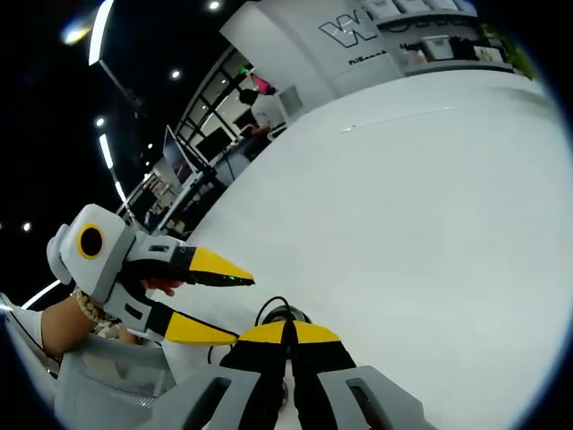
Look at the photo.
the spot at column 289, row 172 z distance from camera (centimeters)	40
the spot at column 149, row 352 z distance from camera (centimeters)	22
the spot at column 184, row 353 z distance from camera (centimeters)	19
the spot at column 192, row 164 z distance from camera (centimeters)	60
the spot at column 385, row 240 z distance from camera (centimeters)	15
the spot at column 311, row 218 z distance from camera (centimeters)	24
